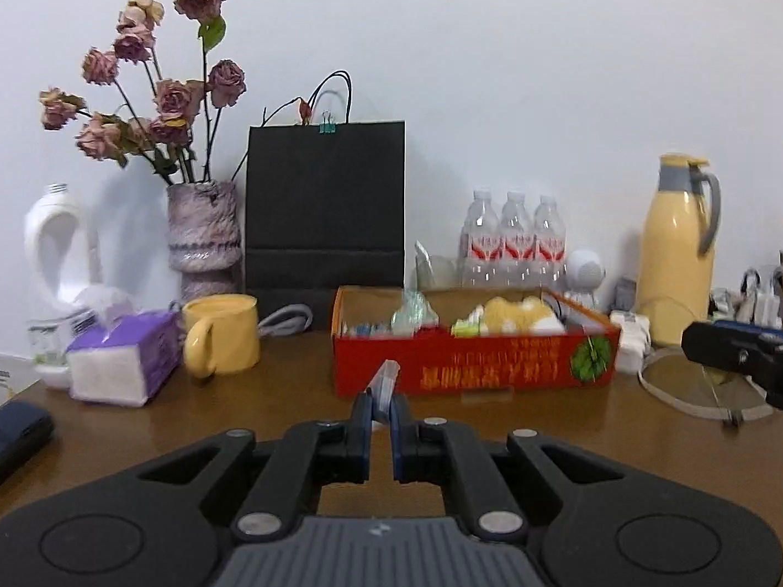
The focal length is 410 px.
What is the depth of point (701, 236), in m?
0.50
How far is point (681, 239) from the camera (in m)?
0.52
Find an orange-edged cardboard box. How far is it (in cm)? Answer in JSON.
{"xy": [443, 361], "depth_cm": 40.9}
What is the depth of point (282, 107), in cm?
63.7
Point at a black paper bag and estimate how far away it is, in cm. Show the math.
Position in the image: (323, 197)
Endpoints: (245, 225), (403, 225)
Size in pixels = 403 − 245 = 158 px
Physical size ≈ 24.9 cm
Distance = focal length × physical size / size in pixels = 410 × 24.9 / 158 = 64.6 cm
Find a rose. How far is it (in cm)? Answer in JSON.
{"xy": [225, 78], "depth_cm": 50.6}
